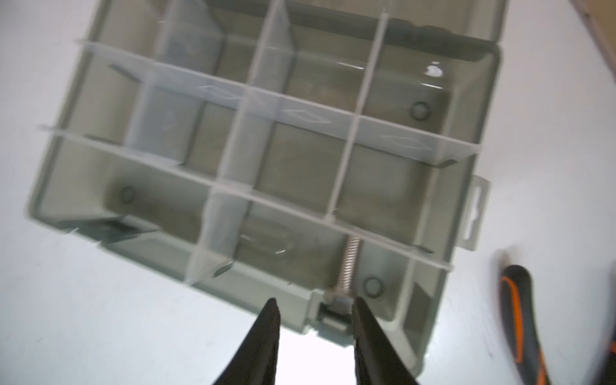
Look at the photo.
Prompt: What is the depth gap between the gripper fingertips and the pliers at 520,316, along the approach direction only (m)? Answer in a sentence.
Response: Ignoring sideways offset, the pliers at 520,316 is ahead of the fingertips along the gripper's axis by 0.028 m.

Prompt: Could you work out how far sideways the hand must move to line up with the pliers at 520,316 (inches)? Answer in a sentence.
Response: Taken left-right from the claw, the pliers at 520,316 is located 5.4 in right.

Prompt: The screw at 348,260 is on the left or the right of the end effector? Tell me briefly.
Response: The screw at 348,260 lies to the gripper's right.

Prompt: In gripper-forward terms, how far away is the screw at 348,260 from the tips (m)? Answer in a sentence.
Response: Along where the gripper points, the separation between its tips and the screw at 348,260 is 0.058 m.

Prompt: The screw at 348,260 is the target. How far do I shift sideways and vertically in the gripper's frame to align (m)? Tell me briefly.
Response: Move the gripper 0.027 m right and 0.030 m down.

